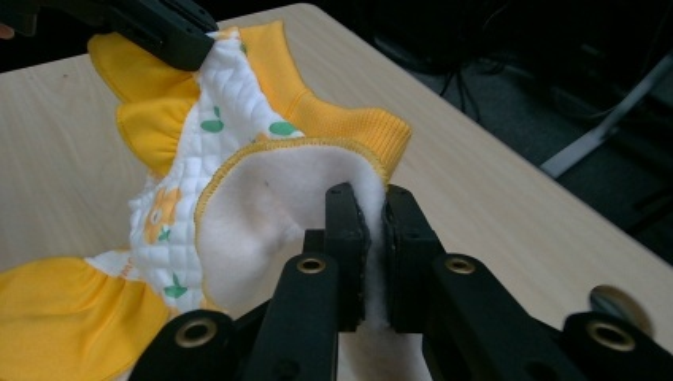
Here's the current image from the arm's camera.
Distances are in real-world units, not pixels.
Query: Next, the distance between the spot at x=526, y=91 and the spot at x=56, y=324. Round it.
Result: 171 centimeters
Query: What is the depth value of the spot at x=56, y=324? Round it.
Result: 23 centimeters
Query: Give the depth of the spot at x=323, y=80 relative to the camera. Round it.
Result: 42 centimeters
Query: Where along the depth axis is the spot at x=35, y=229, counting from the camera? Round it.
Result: 27 centimeters
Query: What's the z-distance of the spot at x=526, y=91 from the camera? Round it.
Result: 150 centimeters
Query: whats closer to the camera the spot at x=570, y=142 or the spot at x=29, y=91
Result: the spot at x=29, y=91
